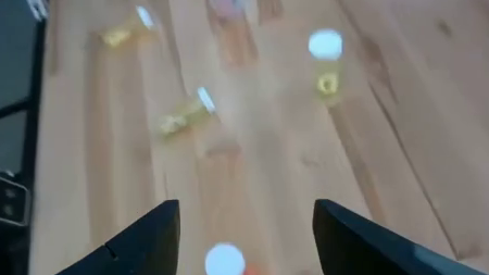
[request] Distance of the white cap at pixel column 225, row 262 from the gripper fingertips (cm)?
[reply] 13.4 centimeters.
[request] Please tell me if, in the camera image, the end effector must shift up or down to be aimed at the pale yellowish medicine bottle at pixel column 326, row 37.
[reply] Up.
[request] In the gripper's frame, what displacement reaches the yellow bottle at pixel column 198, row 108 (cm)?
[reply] Left by 3.6 centimeters, then down by 2.6 centimeters, then forward by 26.7 centimeters.
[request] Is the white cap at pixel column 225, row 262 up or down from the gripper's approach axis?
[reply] Down.
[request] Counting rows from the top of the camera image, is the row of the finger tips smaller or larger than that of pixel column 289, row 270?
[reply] Smaller.
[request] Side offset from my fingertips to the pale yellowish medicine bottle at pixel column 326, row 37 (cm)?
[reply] Right by 7.7 centimeters.
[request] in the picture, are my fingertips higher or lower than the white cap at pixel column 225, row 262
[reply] Higher.
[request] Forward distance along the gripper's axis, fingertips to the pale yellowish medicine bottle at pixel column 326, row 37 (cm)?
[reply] 21.5 centimeters.
